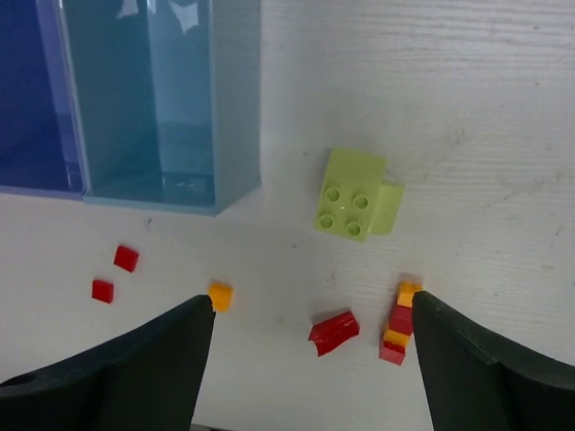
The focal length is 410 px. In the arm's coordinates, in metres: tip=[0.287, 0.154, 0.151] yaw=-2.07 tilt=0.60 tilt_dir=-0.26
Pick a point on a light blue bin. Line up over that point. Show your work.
Light blue bin: pixel (165, 72)
Where the gripper would land: (342, 239)
Error right in the image ≈ -0.115 m
Error up in the image ≈ 0.096 m
Image right, in the arm's axes = (cos(yaw), sin(yaw)) = (cos(-2.07), sin(-2.07)) = (-0.479, -0.878)
Image up, in the arm's axes = (-sin(yaw), cos(yaw)) = (0.878, -0.479)
Move = error right · image right + error up · image up = -0.115 · (-0.479, -0.878) + 0.096 · (0.878, -0.479) = (0.139, 0.055) m
Target = tip + move = (0.287, 0.154) + (0.139, 0.055) = (0.426, 0.209) m
Length of the move = √(0.139² + 0.055²) = 0.149 m
Lined up before moving (within 0.02 m)? 0.149 ≥ 0.02, so no
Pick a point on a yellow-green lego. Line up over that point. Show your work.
Yellow-green lego: pixel (359, 205)
Where the gripper would land: (342, 239)
Error right in the image ≈ 0.010 m
Error up in the image ≈ 0.019 m
Image right, in the arm's axes = (cos(yaw), sin(yaw)) = (cos(-2.07), sin(-2.07)) = (-0.479, -0.878)
Image up, in the arm's axes = (-sin(yaw), cos(yaw)) = (0.878, -0.479)
Move = error right · image right + error up · image up = 0.010 · (-0.479, -0.878) + 0.019 · (0.878, -0.479) = (0.012, -0.018) m
Target = tip + move = (0.287, 0.154) + (0.012, -0.018) = (0.299, 0.136) m
Length of the move = √(0.012² + (-0.018)²) = 0.022 m
Lined up before moving (within 0.02 m)? 0.022 ≥ 0.02, so no
